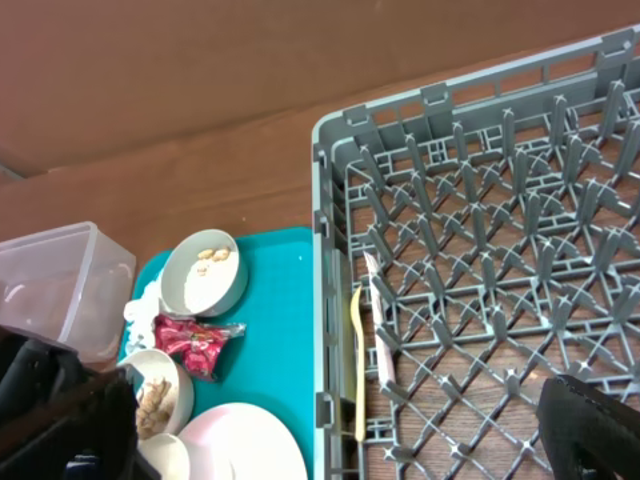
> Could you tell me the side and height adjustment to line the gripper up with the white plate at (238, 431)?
left 0.110 m, then down 0.322 m
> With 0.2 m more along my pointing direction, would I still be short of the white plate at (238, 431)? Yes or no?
yes
